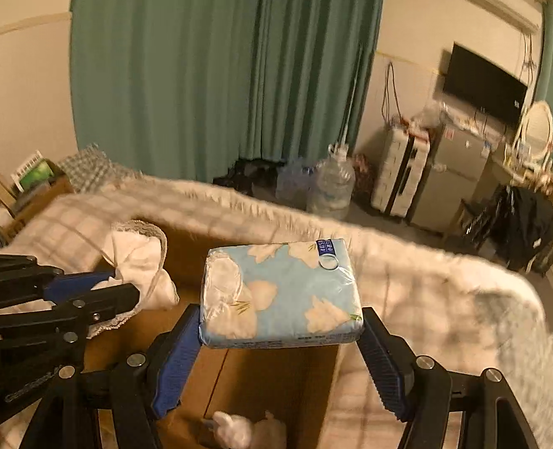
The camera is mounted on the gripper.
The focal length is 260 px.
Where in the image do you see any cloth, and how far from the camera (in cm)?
(142,261), 15.9 cm

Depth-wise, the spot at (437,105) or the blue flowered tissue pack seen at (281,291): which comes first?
The blue flowered tissue pack seen at (281,291) sits closer.

